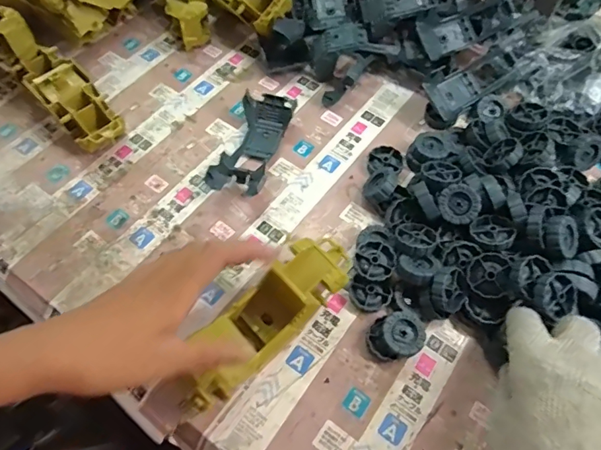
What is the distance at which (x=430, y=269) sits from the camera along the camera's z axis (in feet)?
1.35

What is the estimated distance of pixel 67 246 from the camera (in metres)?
0.45

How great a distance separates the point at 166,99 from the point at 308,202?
0.745 ft

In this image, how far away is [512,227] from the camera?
1.375 feet

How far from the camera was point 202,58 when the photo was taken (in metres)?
0.59

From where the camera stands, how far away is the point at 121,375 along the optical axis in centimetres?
28.7

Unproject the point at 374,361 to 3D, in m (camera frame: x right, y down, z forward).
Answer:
(0.066, 0.122, 0.404)

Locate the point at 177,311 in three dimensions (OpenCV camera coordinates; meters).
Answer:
(-0.083, 0.058, 0.307)

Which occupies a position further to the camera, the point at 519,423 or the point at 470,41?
the point at 470,41

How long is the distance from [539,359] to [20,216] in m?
0.49

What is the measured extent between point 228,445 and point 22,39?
0.49 meters

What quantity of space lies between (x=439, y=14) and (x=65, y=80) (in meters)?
0.43

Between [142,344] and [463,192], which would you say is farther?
[463,192]

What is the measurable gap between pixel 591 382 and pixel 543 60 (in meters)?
0.39

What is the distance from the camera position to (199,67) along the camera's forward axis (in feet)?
1.91

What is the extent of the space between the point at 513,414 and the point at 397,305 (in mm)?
131

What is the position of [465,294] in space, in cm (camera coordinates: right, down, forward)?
(15.0, 6.3, 41.2)

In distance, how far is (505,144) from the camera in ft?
1.55

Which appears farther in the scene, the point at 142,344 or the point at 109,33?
the point at 109,33

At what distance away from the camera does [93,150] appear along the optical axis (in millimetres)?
501

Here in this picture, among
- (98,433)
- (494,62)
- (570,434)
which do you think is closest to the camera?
(570,434)

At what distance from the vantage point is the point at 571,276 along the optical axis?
395 millimetres

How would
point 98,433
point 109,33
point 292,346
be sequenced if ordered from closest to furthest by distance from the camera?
1. point 292,346
2. point 98,433
3. point 109,33
